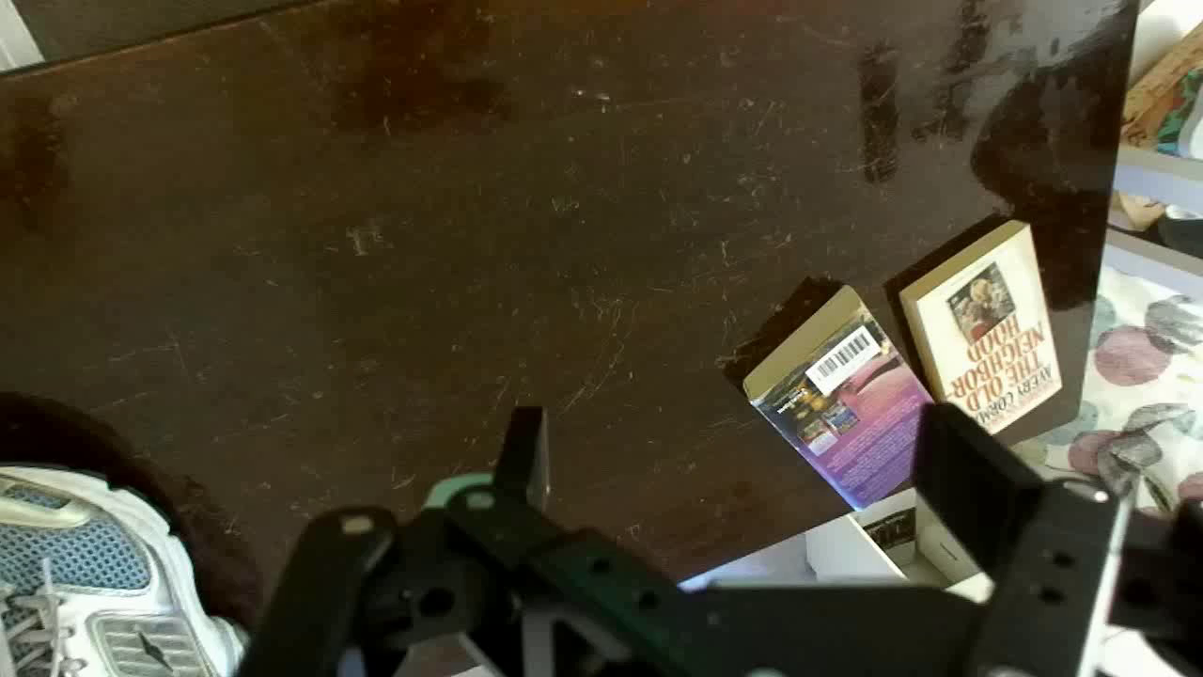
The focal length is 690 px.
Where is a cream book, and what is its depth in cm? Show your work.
Position in the image: (975, 307)
Edges: (920, 355), (1047, 311)
Apparent size = sqrt((1047 - 920)^2 + (355 - 311)^2) = 134 px
Actual size: about 11.0 cm
Depth = focal length * actual size / apparent size = 690 * 11.0 / 134 = 56.6 cm
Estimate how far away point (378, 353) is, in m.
0.43
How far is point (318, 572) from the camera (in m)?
0.10
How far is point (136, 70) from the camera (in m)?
0.34
